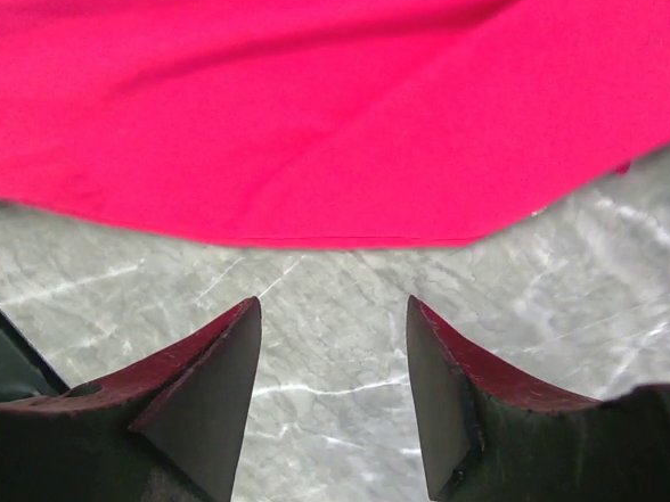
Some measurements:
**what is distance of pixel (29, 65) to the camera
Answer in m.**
0.236 meters

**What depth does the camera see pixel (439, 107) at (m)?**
0.215 meters

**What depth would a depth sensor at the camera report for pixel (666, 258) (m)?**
0.223 meters

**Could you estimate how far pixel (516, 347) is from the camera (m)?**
0.240 meters

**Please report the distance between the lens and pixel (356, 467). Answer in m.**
0.263 meters

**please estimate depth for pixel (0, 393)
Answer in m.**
0.277 meters

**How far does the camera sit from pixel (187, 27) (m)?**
0.225 meters

